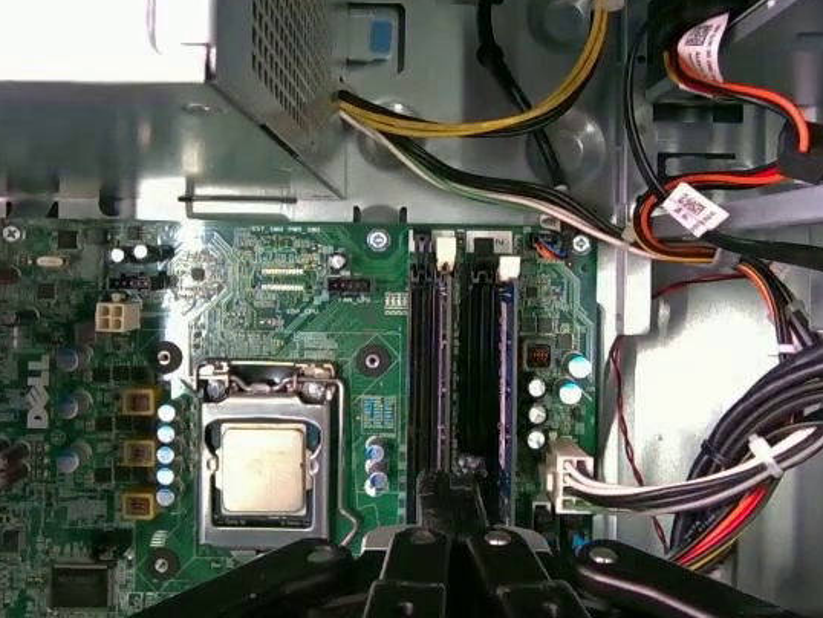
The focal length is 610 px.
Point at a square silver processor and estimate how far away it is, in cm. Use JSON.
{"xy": [262, 476], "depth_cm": 21.2}
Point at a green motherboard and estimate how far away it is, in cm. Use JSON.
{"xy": [84, 354], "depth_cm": 21.6}
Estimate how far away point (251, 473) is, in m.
0.21
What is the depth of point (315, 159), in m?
0.16
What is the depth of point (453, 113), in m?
0.23
